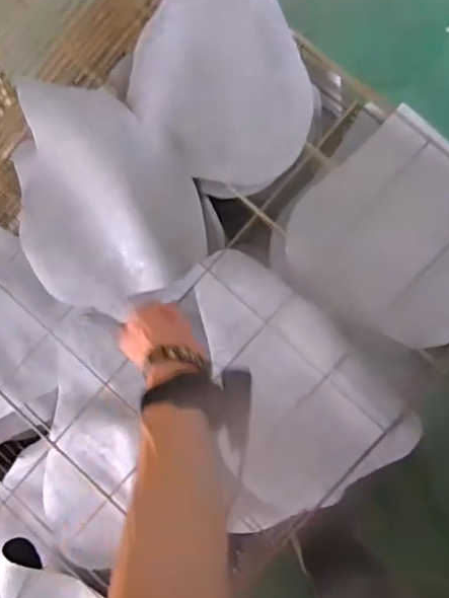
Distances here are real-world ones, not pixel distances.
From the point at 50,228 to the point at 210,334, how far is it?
0.820ft

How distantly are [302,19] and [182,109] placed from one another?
0.75 meters

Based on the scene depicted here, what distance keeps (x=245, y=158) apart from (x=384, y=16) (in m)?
0.75

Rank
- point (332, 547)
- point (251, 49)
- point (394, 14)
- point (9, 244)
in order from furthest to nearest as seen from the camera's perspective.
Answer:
1. point (394, 14)
2. point (332, 547)
3. point (9, 244)
4. point (251, 49)

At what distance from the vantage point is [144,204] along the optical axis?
72.2 centimetres

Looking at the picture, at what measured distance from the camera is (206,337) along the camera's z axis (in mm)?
763

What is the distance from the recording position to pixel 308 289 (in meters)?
0.73

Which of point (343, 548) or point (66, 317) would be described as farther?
point (343, 548)

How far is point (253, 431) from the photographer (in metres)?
0.76

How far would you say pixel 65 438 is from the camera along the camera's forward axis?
788 mm

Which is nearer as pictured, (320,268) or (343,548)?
(320,268)

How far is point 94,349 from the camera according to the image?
30.34 inches

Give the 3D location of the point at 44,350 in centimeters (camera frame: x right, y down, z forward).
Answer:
(-24.8, 6.9, 78.8)

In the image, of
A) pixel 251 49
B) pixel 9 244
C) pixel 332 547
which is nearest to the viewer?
pixel 251 49

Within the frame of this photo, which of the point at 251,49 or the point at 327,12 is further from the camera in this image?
the point at 327,12

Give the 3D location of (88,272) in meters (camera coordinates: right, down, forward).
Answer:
(-0.178, -0.036, 0.743)

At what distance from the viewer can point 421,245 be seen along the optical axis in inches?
27.39

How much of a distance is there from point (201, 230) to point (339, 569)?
554 mm

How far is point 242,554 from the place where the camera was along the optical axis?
757 mm

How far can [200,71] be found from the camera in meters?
0.70

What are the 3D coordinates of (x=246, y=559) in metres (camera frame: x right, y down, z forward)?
(0.026, 0.325, 0.750)

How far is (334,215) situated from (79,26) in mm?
463

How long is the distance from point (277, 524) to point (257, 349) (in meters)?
0.23
